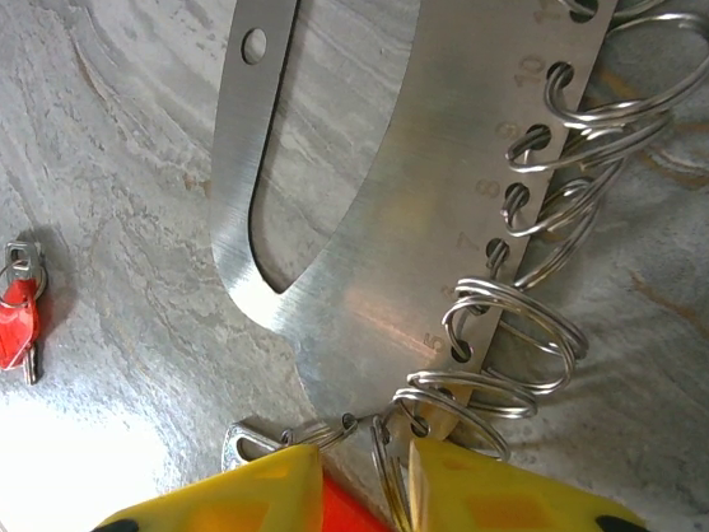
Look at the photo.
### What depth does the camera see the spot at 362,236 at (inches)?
Close to 4.2 in.

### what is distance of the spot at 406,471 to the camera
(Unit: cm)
The camera is 10.3 cm from the spot at 406,471.

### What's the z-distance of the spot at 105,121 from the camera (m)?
I'd say 0.149 m.

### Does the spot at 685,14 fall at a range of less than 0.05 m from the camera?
No

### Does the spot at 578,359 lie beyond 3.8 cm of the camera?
Yes

